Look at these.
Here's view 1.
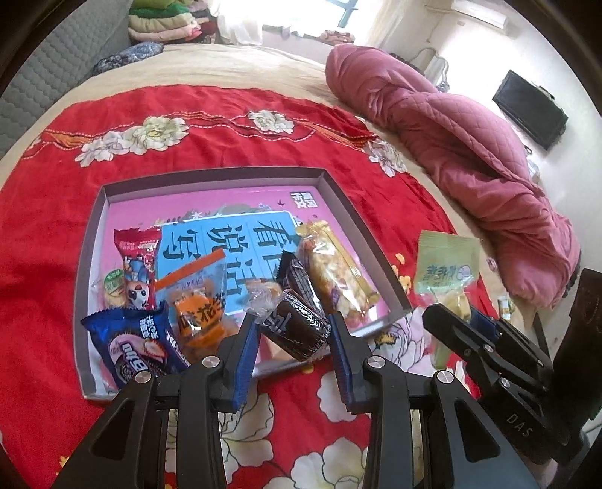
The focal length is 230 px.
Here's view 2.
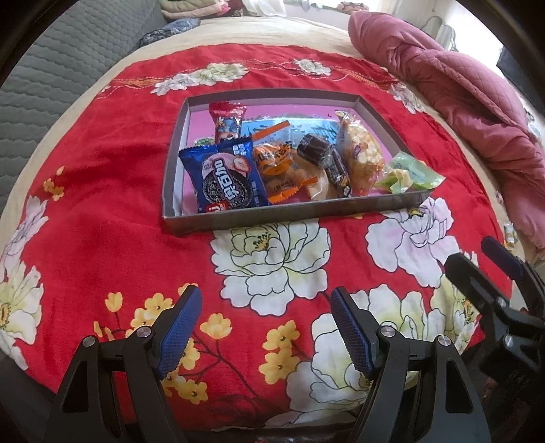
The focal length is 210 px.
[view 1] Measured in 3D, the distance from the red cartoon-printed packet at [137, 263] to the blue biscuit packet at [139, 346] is 2 in.
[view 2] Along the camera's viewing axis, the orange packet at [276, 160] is 7 in out.
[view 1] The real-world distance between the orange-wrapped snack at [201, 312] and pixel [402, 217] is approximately 13 in.
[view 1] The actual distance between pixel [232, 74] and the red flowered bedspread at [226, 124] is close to 18 in.
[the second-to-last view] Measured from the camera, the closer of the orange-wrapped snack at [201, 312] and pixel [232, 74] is the orange-wrapped snack at [201, 312].
